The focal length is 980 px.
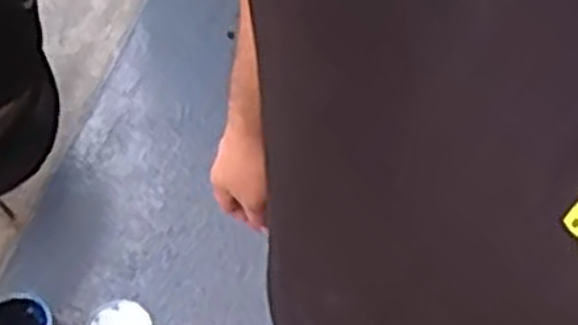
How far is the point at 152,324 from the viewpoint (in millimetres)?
1529

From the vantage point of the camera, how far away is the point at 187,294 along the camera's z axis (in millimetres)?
1553

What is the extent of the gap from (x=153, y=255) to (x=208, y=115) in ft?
0.93

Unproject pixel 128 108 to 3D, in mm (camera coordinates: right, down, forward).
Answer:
(-280, -94, 1713)

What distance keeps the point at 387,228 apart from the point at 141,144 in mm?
1386

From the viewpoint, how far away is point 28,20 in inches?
57.97

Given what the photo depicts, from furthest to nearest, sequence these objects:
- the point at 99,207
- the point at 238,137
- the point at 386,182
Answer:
the point at 99,207
the point at 238,137
the point at 386,182

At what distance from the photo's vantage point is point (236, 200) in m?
0.80

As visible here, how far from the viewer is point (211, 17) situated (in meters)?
1.81

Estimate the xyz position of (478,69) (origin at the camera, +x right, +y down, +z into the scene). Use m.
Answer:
(0.049, -0.024, 0.258)

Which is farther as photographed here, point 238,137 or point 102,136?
point 102,136

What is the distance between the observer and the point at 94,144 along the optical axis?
1.70 m

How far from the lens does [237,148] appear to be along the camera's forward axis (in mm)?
742

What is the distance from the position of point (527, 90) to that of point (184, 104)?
1504mm

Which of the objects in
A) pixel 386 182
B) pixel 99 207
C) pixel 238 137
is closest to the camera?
pixel 386 182

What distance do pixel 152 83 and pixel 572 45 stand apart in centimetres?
153.9

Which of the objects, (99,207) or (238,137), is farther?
(99,207)

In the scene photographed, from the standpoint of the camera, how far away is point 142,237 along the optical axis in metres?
1.61

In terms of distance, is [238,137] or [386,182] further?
[238,137]

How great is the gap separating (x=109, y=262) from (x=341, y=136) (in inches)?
51.06

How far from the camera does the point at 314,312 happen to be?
0.39 m

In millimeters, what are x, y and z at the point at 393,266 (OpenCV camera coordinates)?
(35, 35, 330)

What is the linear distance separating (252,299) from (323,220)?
3.917 feet
